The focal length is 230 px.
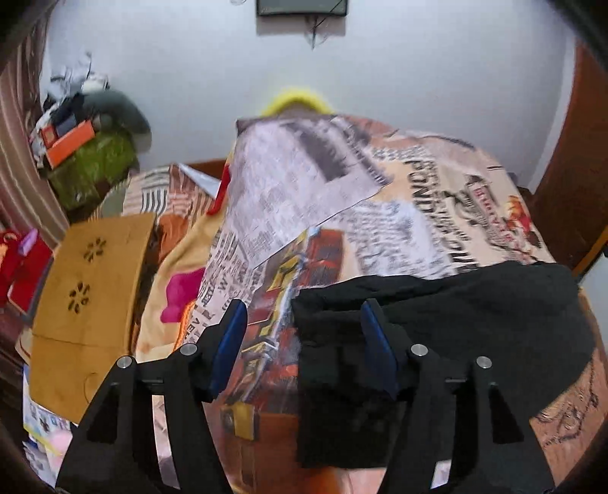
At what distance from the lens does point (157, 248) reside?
51.2 centimetres

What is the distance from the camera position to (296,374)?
22.3cm

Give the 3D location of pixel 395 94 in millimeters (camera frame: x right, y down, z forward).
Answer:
(478, -793, 980)

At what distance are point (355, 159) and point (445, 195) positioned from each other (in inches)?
7.66

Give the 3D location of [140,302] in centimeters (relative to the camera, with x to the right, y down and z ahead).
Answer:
(-31.6, 11.1, 35.9)

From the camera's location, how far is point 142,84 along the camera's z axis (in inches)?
31.54

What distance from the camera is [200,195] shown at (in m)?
0.644

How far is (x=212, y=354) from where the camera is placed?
7.2 centimetres

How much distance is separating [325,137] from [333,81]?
811mm

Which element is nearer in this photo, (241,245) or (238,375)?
(238,375)

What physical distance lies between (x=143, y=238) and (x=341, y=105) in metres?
1.088

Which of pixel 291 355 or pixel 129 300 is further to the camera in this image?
pixel 129 300

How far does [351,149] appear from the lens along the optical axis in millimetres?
432

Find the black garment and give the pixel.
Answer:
(437, 323)

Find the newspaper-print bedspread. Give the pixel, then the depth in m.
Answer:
[304,198], 0.337 m

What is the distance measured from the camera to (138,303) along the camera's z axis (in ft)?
1.148

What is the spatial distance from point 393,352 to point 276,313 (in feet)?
0.709

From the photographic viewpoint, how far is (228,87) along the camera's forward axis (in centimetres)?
93.1

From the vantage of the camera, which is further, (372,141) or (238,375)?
(372,141)
